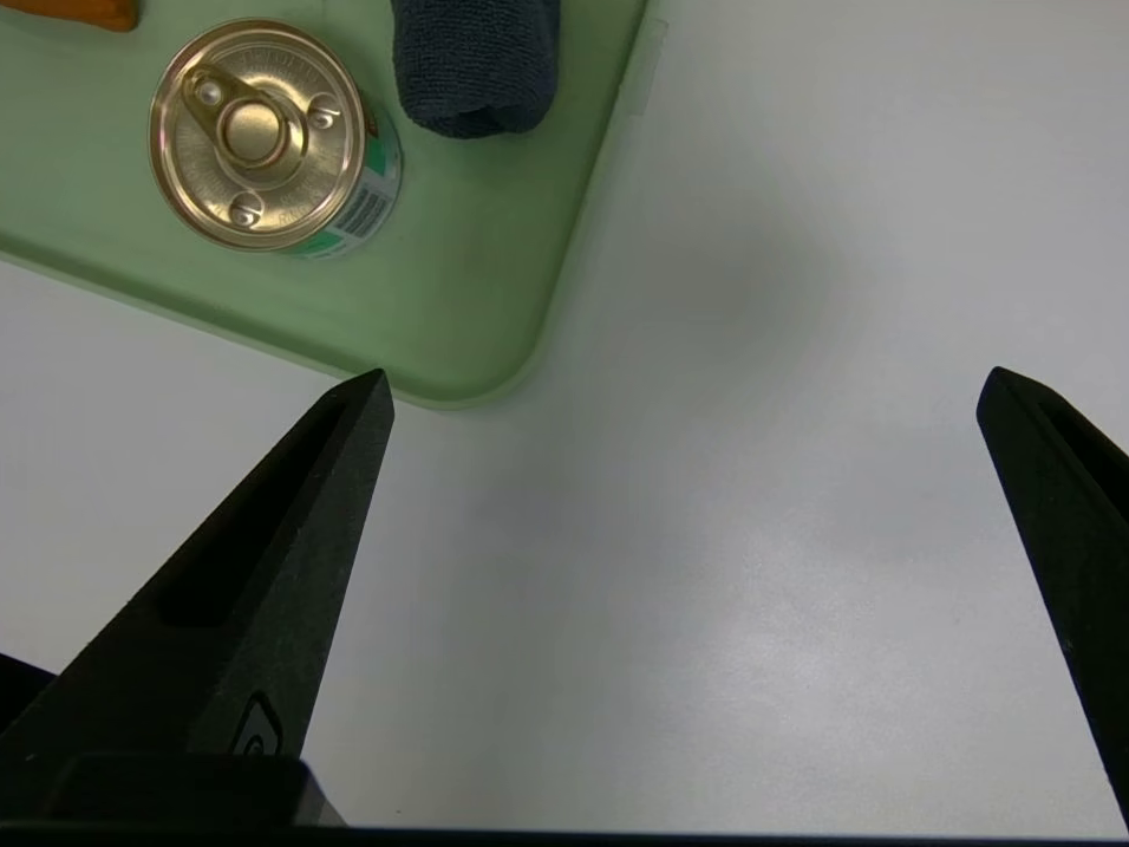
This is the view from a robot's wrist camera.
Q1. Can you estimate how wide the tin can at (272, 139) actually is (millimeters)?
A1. 64 millimeters.

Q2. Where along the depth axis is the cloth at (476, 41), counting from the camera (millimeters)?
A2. 200 millimeters.

